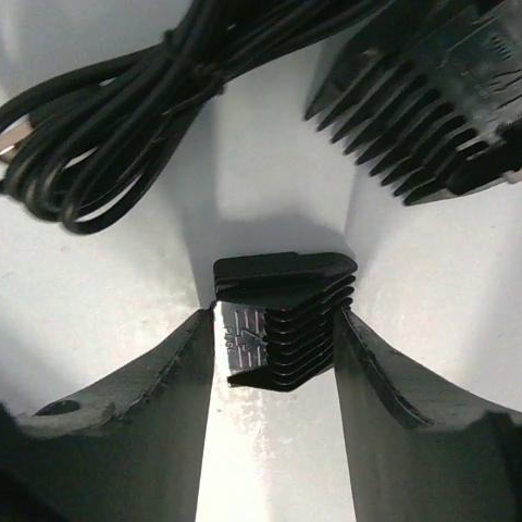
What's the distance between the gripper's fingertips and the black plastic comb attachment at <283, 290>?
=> about 1.8 centimeters
